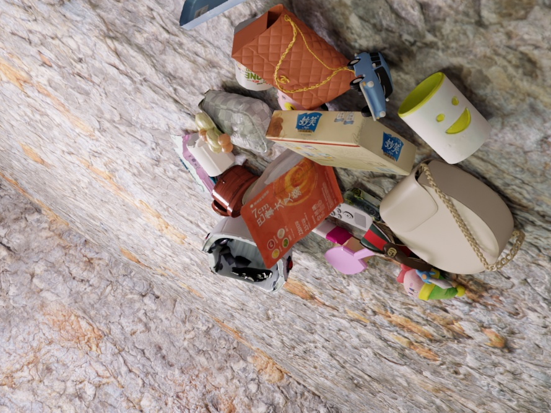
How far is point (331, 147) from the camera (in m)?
0.927
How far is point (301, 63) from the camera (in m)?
0.821
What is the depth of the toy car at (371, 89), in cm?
79.8
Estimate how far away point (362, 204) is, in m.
1.123
